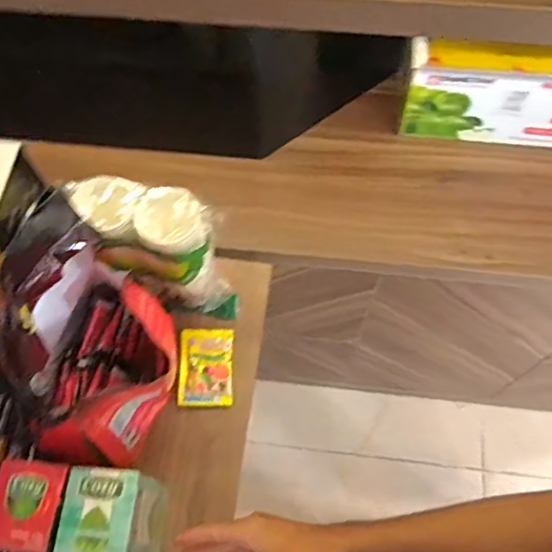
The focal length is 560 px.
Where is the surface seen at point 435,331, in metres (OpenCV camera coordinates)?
(0.297, 0.103, 1.033)

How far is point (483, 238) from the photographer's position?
82.0 cm

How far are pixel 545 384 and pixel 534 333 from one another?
1.011 feet

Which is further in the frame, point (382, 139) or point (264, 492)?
point (264, 492)

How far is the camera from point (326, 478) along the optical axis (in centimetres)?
131.4

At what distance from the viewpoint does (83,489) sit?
0.53 metres

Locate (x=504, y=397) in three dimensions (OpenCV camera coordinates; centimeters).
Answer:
(54.2, 28.7, 131.8)

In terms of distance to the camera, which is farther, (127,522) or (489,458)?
(489,458)

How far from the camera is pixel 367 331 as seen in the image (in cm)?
106.1

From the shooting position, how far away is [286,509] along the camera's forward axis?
129.2cm

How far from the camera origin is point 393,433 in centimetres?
140.9

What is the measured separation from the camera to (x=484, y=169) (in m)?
0.85

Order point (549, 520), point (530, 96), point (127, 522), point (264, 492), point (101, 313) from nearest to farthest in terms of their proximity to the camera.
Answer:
point (549, 520), point (127, 522), point (101, 313), point (530, 96), point (264, 492)

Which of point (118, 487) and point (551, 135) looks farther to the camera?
point (551, 135)

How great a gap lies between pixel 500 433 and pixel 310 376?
47.5 cm

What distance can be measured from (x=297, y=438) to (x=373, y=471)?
21.3 centimetres

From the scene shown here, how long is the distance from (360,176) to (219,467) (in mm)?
469

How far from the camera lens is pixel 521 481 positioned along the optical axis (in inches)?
51.81

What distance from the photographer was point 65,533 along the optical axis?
51.4 cm

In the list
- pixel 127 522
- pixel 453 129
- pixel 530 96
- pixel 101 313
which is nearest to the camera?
pixel 127 522

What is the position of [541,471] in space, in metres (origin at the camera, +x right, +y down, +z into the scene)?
(0.624, 0.461, 1.310)

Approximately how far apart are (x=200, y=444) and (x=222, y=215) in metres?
0.33

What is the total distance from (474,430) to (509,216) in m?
0.72
